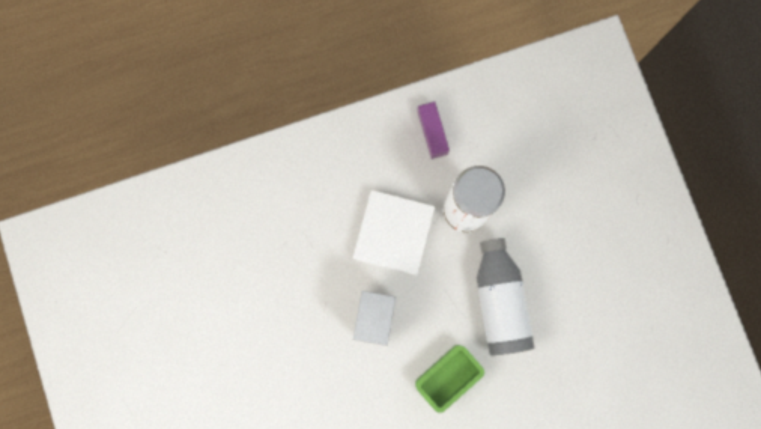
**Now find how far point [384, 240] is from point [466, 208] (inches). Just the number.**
6

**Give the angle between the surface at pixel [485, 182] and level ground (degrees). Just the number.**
0

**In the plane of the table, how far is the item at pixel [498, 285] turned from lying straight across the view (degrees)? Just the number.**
81

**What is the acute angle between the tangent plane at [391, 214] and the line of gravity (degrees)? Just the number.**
90

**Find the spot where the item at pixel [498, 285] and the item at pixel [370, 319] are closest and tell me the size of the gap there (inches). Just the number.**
4

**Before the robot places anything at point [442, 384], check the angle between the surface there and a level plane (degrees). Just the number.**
0

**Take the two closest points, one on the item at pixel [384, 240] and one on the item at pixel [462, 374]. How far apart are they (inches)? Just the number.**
4

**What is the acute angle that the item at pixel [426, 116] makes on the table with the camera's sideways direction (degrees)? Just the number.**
74

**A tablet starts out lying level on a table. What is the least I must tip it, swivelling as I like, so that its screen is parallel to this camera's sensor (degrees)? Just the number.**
9

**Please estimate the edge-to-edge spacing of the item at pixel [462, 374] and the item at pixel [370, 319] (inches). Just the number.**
2

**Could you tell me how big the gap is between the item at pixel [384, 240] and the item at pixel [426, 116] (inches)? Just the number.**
2

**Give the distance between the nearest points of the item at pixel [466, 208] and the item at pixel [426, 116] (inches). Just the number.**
2

